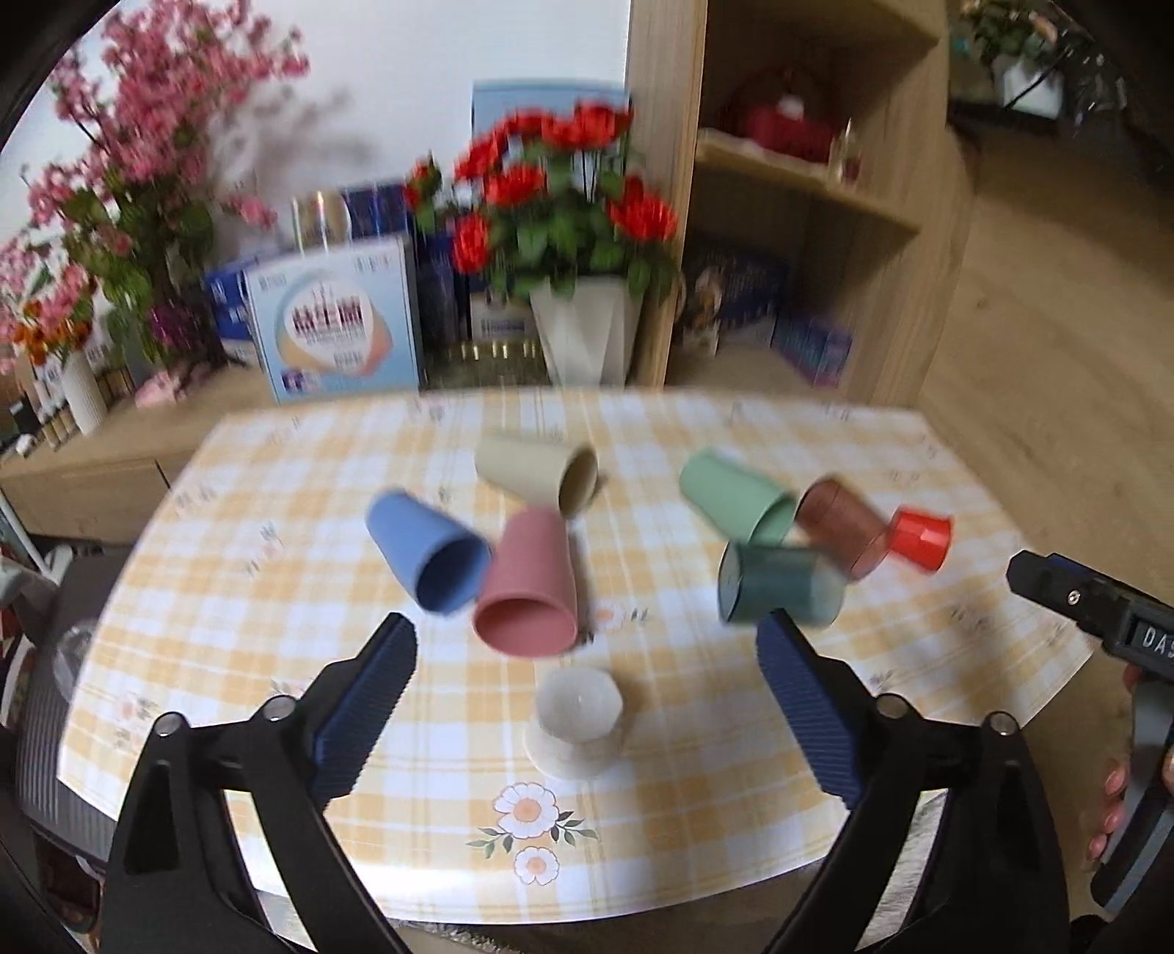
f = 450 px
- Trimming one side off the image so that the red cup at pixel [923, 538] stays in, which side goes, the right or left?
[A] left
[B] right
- A
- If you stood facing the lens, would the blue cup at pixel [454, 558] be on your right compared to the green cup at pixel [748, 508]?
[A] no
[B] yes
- B
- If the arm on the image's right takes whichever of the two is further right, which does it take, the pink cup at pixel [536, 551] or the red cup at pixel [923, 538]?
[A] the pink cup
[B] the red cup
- B
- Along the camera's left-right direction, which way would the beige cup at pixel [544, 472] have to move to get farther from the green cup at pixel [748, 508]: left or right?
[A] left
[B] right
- A
